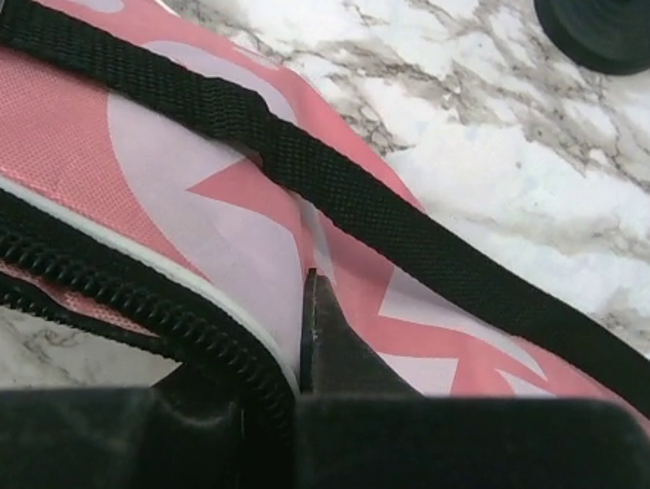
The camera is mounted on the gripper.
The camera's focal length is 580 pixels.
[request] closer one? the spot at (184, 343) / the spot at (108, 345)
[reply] The spot at (184, 343) is closer to the camera.
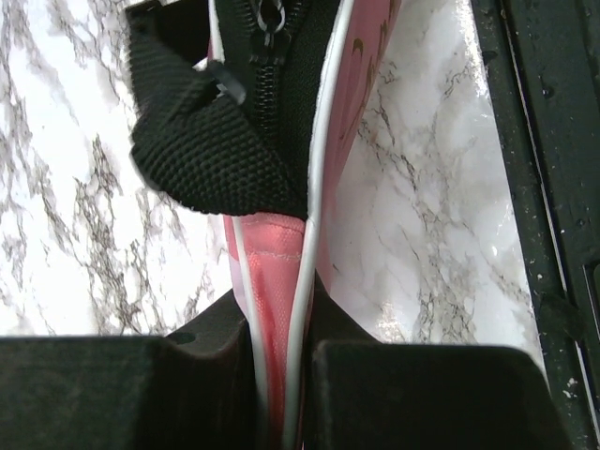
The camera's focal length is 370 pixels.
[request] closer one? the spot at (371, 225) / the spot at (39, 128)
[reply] The spot at (371, 225) is closer to the camera.
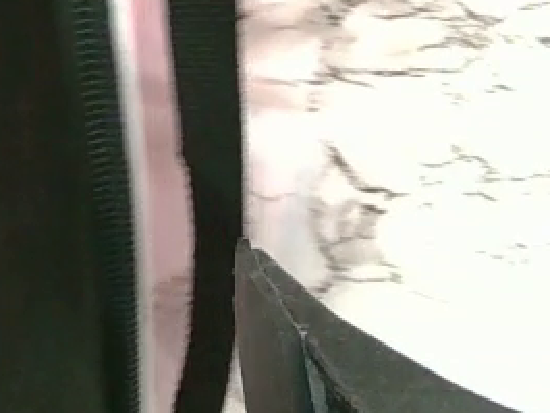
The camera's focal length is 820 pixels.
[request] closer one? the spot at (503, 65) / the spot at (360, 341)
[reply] The spot at (360, 341) is closer to the camera.
